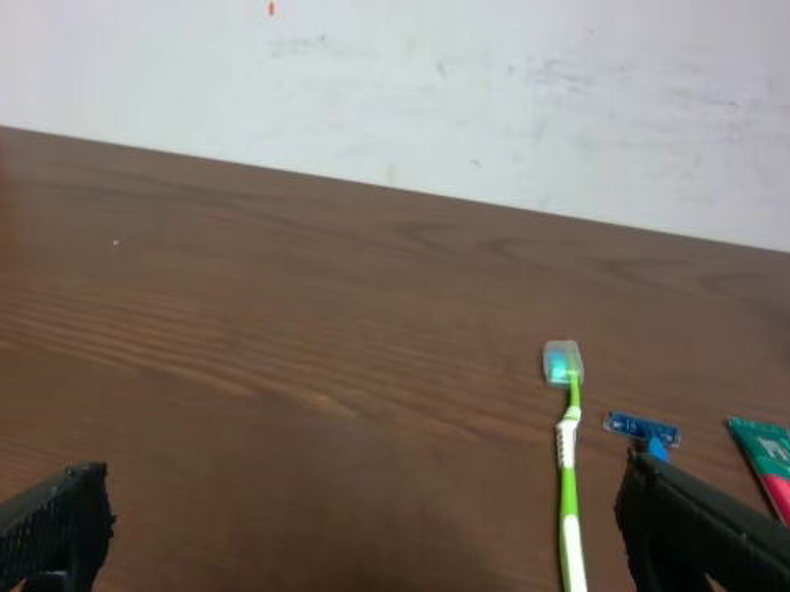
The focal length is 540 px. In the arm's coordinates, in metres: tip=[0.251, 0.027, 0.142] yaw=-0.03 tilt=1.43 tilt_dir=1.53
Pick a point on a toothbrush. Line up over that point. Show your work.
Toothbrush: pixel (565, 369)
Going straight down, the gripper lands: below the image
Error right in the image ≈ 0.159 m
Error up in the image ≈ 0.209 m
Image right, in the arm's axes = (cos(yaw), sin(yaw)) = (cos(-0.03), sin(-0.03)) = (1.000, -0.030)
Image up, in the arm's axes = (-sin(yaw), cos(yaw)) = (0.030, 1.000)
Move = error right * image right + error up * image up = 0.159 * (1.000, -0.030) + 0.209 * (0.030, 1.000) = (0.165, 0.204) m
Goal = tip + move = (0.251, 0.027) + (0.165, 0.204) = (0.416, 0.231) m
Length of the move = sqrt(0.165^2 + 0.204^2) = 0.262 m
Lined up to begin with (within 0.02 m)? 0.262 >= 0.02, so no
